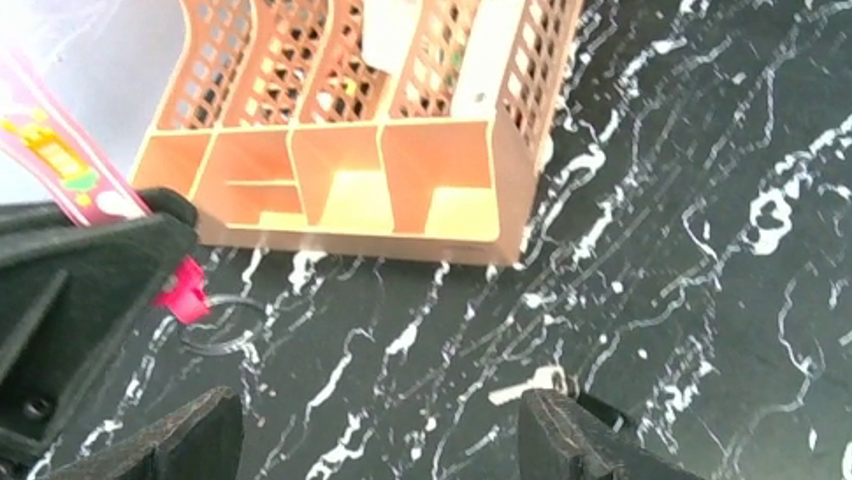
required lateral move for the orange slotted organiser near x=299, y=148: left
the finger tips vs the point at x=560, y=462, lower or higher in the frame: higher
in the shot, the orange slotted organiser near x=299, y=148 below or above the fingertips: above
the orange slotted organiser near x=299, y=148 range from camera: 51.4 cm
